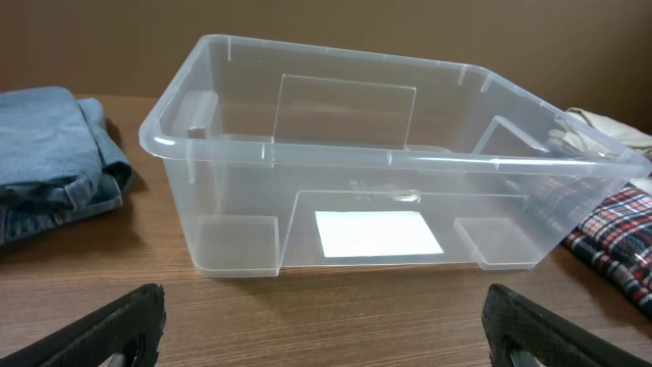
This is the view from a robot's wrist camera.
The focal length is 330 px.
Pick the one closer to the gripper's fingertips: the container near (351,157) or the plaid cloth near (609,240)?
container
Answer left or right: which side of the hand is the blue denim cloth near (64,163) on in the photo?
left
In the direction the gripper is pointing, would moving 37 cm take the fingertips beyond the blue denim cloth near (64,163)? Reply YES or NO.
YES
